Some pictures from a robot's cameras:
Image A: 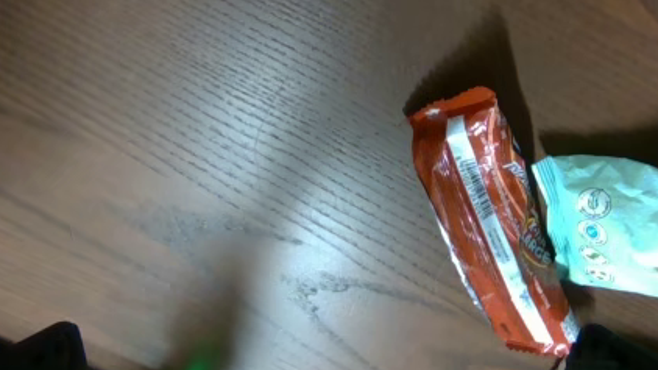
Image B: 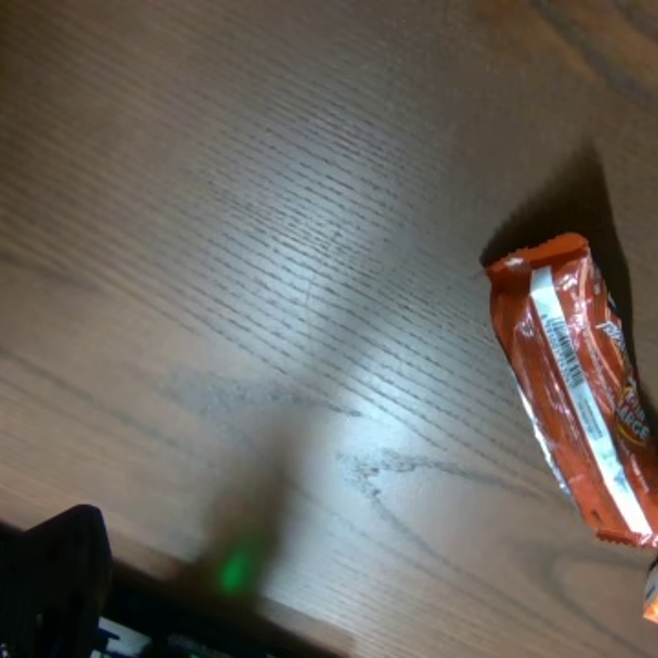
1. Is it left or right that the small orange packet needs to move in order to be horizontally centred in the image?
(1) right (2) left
2
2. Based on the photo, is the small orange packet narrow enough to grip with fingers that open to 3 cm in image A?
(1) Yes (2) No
2
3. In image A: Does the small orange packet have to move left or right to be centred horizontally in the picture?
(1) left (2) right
1
